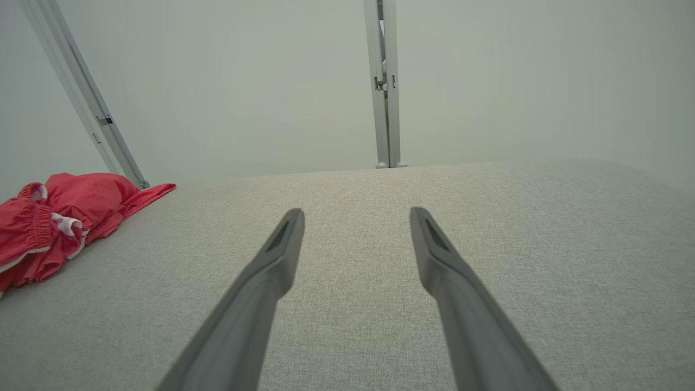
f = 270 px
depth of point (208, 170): 102.9 cm
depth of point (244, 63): 81.8 cm
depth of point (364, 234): 33.4 cm
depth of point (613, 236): 28.4 cm
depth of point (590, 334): 20.2 cm
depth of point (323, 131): 88.3 cm
